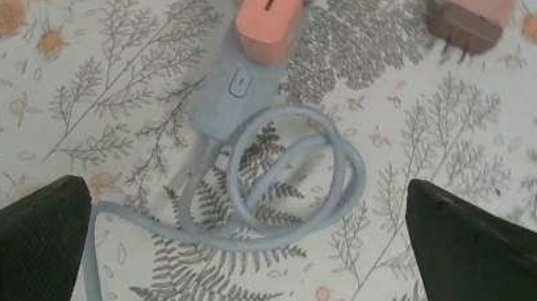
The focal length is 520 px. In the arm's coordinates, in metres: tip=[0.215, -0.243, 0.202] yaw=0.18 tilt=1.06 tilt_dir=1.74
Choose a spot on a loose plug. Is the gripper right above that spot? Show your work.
Loose plug: pixel (473, 11)
Going straight down, the gripper lands at: (243, 204)
Gap right in the image ≈ 0.149 m
Gap up in the image ≈ 0.124 m
Image right, in the arm's axes = (cos(yaw), sin(yaw)) = (cos(0.18), sin(0.18)) = (0.984, 0.179)
Image up, in the arm's axes = (-sin(yaw), cos(yaw)) = (-0.179, 0.984)
Move = gap right * image right + gap up * image up = 0.149 * (0.984, 0.179) + 0.124 * (-0.179, 0.984) = (0.124, 0.149) m
New position = tip + move = (0.215, -0.243) + (0.124, 0.149) = (0.339, -0.094) m
Length of the move = sqrt(0.124^2 + 0.149^2) = 0.194 m
Lined up (within 0.02 m)? 0.194 >= 0.02, so no
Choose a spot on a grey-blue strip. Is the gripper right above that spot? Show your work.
Grey-blue strip: pixel (236, 83)
Going straight down, the gripper lands at: (243, 204)
Gap right in the image ≈ -0.005 m
Gap up in the image ≈ 0.074 m
Image right, in the arm's axes = (cos(yaw), sin(yaw)) = (cos(0.18), sin(0.18)) = (0.984, 0.179)
Image up, in the arm's axes = (-sin(yaw), cos(yaw)) = (-0.179, 0.984)
Move = gap right * image right + gap up * image up = -0.005 * (0.984, 0.179) + 0.074 * (-0.179, 0.984) = (-0.018, 0.072) m
New position = tip + move = (0.215, -0.243) + (-0.018, 0.072) = (0.197, -0.171) m
Length of the move = sqrt((-0.018)^2 + 0.072^2) = 0.074 m
Lined up (within 0.02 m)? 0.074 >= 0.02, so no
